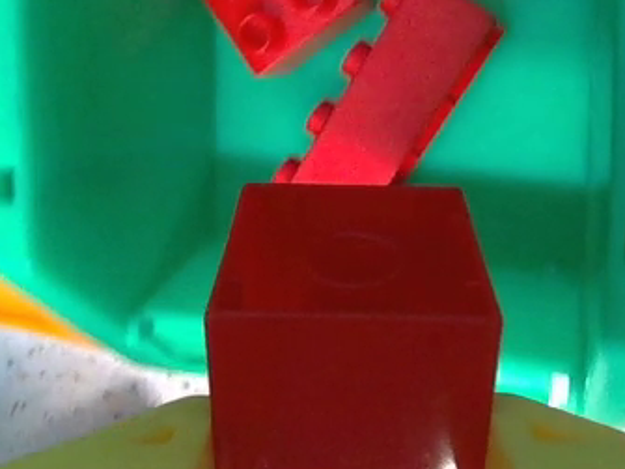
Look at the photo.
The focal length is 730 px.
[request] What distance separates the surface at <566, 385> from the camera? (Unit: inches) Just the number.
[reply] 5.7
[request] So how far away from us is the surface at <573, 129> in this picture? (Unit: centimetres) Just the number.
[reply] 17.2
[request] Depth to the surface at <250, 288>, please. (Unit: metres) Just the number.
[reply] 0.080
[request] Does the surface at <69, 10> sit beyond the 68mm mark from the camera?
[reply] yes
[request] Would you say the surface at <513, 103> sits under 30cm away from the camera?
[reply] yes
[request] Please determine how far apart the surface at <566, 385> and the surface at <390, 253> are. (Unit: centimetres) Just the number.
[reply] 7.7
